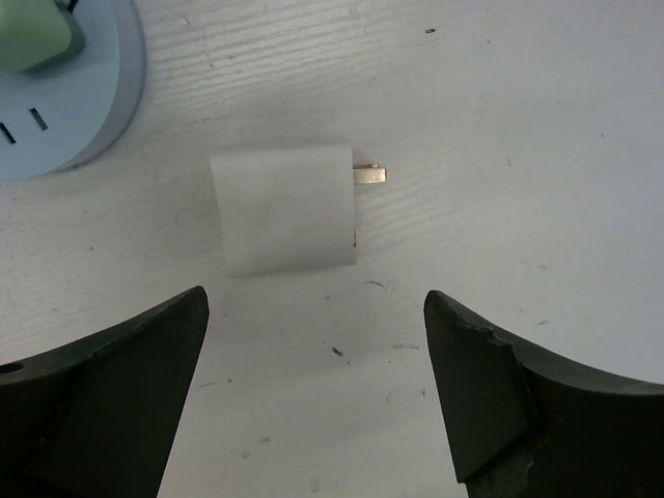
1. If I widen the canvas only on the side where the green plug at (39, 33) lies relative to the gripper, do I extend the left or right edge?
left
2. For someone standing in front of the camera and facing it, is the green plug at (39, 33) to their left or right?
right
